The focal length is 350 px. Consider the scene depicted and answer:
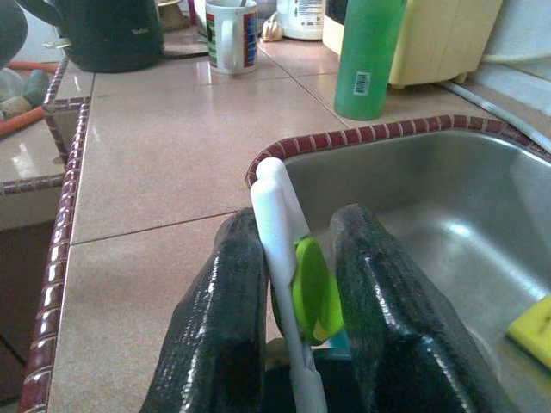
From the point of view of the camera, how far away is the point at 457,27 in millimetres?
432

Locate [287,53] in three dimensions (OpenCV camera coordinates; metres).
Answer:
(0.022, -0.266, 0.614)

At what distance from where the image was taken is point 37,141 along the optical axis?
0.567 metres

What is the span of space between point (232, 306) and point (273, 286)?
0.081ft

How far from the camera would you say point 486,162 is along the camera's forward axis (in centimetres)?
41.9

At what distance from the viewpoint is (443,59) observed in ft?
1.485

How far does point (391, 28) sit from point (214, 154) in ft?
0.734

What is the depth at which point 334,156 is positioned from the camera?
0.391 metres

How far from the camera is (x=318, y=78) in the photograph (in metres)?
0.520

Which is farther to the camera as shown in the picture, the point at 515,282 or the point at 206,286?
the point at 515,282

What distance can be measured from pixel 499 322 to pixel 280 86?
0.403 meters

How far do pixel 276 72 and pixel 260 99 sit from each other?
0.339 feet

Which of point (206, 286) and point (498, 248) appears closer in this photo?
point (206, 286)

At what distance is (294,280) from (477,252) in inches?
17.72

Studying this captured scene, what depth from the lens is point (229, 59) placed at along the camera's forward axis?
20.01 inches

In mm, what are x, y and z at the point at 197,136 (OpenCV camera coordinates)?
(-85, -73, 379)

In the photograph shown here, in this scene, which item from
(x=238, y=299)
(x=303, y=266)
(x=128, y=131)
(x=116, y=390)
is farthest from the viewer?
(x=128, y=131)

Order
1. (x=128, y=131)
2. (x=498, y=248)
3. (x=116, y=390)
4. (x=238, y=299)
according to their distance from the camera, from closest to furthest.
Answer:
1. (x=238, y=299)
2. (x=116, y=390)
3. (x=128, y=131)
4. (x=498, y=248)

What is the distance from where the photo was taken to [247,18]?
0.495 meters

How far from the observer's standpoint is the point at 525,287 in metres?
0.401

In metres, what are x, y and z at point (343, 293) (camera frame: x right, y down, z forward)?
(0.016, 0.021, 0.079)

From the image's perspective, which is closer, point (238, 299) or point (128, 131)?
point (238, 299)

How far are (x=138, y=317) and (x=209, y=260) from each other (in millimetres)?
158
